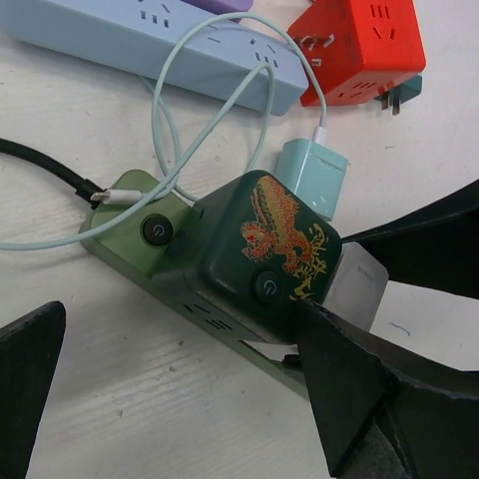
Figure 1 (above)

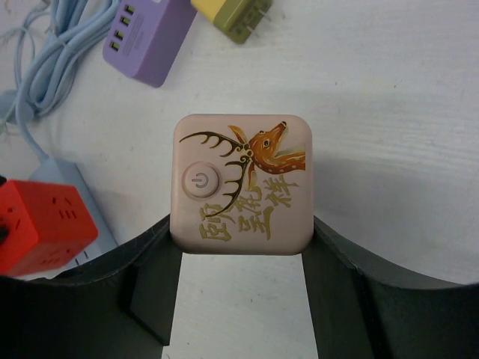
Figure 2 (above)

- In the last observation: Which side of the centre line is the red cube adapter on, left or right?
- left
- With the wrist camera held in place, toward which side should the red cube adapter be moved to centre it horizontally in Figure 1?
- left
